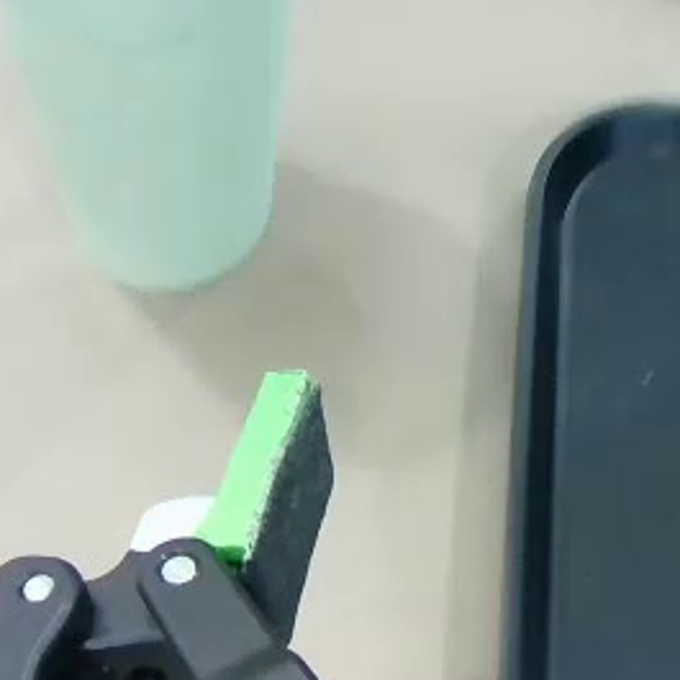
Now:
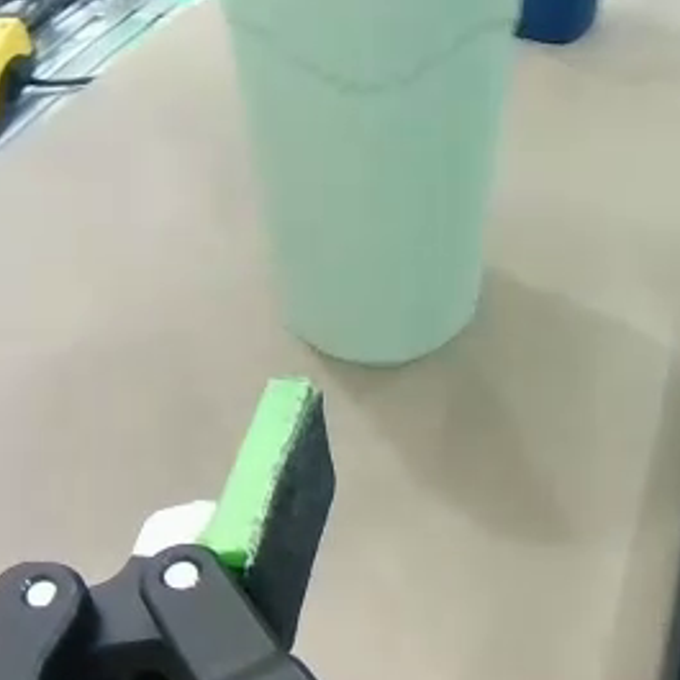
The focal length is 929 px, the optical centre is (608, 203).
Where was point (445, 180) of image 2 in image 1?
[232, 116]
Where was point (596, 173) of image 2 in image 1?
[385, 24]
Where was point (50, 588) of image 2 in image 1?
on the gripper
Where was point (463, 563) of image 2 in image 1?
hidden
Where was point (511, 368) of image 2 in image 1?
[315, 274]
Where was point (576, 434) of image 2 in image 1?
[388, 346]
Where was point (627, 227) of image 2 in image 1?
[421, 89]
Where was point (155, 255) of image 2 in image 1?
out of view
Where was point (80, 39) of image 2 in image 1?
out of view
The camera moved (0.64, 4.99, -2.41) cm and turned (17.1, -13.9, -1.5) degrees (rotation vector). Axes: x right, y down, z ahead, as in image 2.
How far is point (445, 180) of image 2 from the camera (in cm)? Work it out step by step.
In image 1: (232, 116)
Lens distortion: too large to triangulate
Estimated depth ~ 25.1 cm
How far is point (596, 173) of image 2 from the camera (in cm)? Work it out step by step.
In image 1: (385, 24)
Lens distortion: too large to triangulate
Estimated depth ~ 38.7 cm
